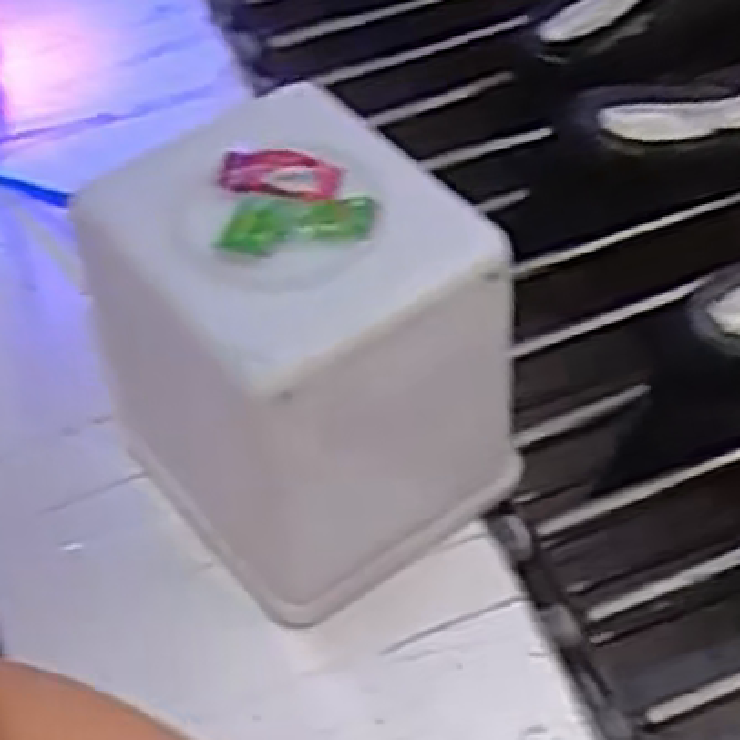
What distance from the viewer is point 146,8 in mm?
1003

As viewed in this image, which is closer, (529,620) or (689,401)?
(529,620)

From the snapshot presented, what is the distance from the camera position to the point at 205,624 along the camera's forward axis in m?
0.612

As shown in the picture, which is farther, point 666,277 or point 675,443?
point 666,277

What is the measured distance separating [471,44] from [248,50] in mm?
163

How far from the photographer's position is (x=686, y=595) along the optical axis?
63.4cm

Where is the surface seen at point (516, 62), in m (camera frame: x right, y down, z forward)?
(0.100, -0.208, 0.913)

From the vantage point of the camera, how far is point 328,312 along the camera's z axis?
1.669 ft

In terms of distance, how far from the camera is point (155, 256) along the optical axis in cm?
53.9

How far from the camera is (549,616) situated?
2.062 feet

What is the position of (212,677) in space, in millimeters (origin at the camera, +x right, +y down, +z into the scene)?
(-72, 141, 595)

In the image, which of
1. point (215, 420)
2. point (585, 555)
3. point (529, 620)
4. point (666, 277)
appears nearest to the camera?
point (215, 420)

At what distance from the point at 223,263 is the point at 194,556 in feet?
0.543

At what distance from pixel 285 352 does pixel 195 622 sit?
179 millimetres

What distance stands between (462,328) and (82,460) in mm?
239

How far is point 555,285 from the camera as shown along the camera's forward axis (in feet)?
2.614

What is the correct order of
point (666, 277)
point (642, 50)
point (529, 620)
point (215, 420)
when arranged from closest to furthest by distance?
point (215, 420) < point (529, 620) < point (666, 277) < point (642, 50)

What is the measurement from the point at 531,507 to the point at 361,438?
0.149m

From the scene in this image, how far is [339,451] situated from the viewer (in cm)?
55.0

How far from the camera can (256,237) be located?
536 mm

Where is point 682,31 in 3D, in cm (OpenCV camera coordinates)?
(21.0, -22.5, 89.6)

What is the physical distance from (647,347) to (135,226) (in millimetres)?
330

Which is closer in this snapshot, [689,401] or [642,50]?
[689,401]
